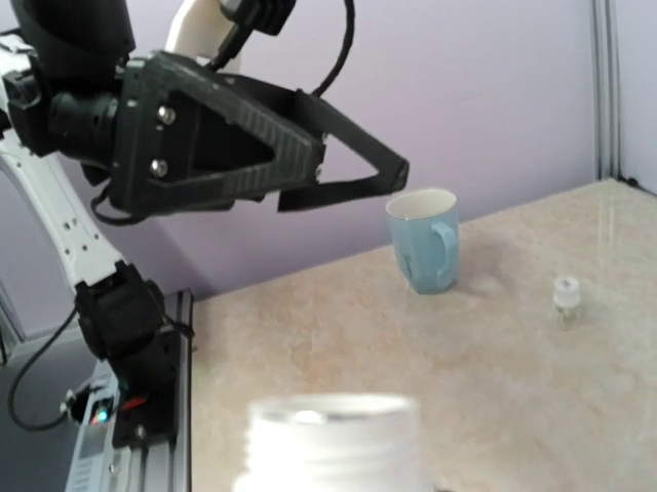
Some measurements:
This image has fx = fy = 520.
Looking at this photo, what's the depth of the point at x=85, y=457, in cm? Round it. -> About 49 cm.
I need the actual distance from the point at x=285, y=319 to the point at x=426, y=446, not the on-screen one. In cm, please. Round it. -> Straight line: 28 cm.
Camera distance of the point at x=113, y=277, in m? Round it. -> Roughly 0.51 m from the viewpoint.
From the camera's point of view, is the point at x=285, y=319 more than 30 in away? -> nope
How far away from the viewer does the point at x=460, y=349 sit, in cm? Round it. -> That's 53 cm.
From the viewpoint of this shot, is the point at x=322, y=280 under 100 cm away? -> yep
